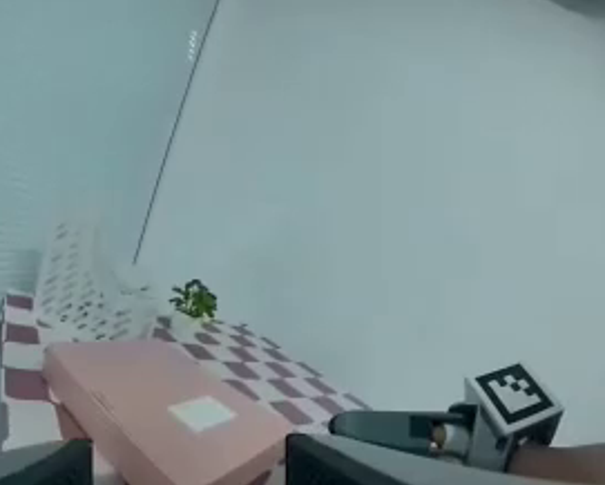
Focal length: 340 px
the spot at pixel [331, 7] farther than the holder @ [74, 278] by (feet): 3
viewer distance to the spot at pixel [235, 343] (feet): 3
distance between the spot at pixel [472, 352] and the folder @ [159, 419] (feet): 4
lens-to-folder @ [159, 419] distance (feet): 1
